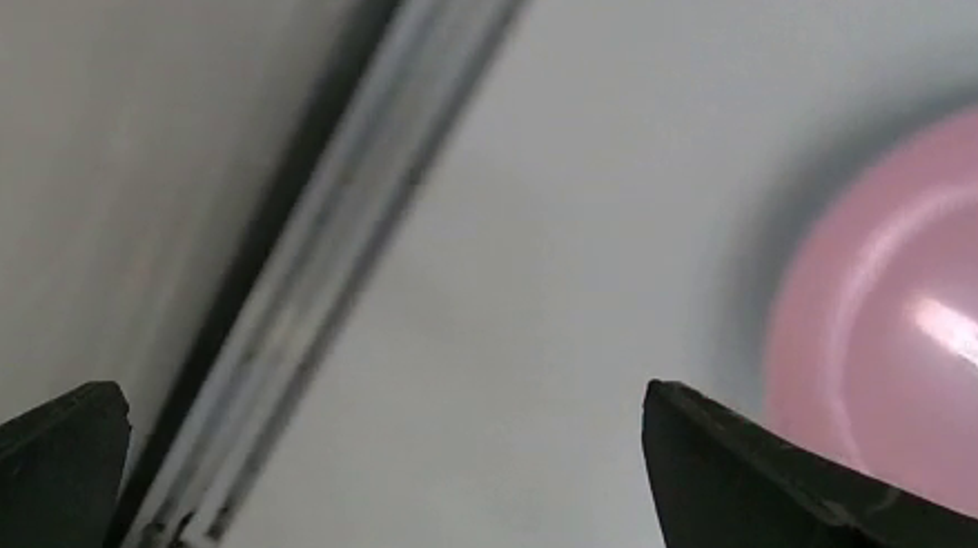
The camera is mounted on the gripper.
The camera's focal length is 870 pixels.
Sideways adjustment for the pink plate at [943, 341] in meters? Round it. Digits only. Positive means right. 0.21
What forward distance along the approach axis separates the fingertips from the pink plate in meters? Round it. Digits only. 0.11
